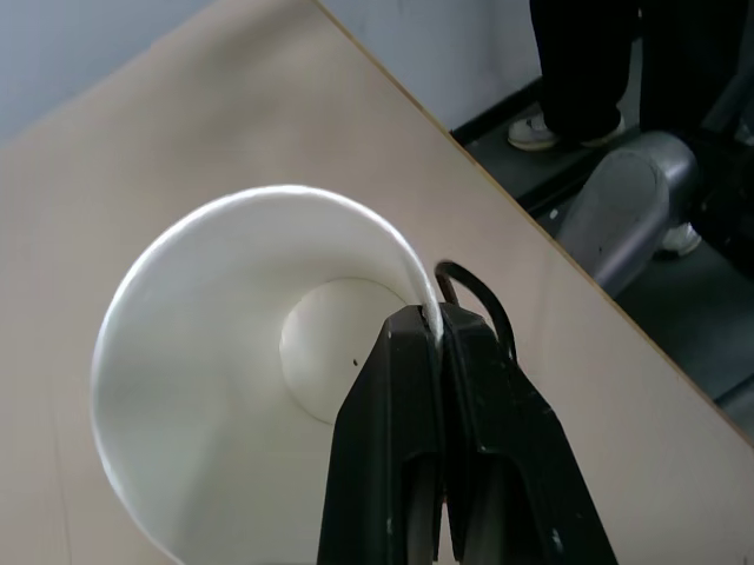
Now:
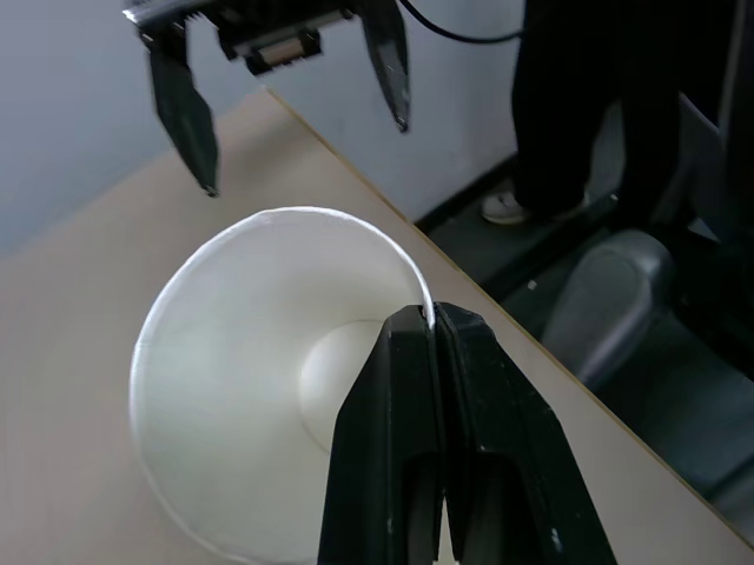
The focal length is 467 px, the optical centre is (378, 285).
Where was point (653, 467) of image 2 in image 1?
[668, 370]
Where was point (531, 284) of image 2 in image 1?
[553, 213]
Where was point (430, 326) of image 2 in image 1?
on the gripper
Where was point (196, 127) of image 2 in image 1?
moved
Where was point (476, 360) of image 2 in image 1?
on the gripper
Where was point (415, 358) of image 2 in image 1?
on the gripper
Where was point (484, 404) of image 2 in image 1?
on the gripper
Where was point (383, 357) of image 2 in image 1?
on the gripper
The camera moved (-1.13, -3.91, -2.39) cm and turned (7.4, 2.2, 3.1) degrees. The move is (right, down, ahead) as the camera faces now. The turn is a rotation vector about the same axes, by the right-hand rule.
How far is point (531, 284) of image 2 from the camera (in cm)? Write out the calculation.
Match in image 1: (553, 213)
Lens distortion: small
Corrected for the turn = (553, 213) rotated by (-7.4, -2.2, -3.1) degrees = (528, 266)
Parallax in y = 266 - 284 = -18 px
Pixels from centre = 266 - 285 = -19 px
Depth = (focal length * move down - pixels from centre * move ahead) / parallax = (467 * (-3.91) - (-19) * (-2.39)) / (-18) = (-1825.97 - 45.41) / (-18) = -1871.38 / (-18) = 104.0 cm
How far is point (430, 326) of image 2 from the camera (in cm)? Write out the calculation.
Match in image 1: it moves with the camera, so can't triangulate
Depth by eye ≈ 8.5 cm
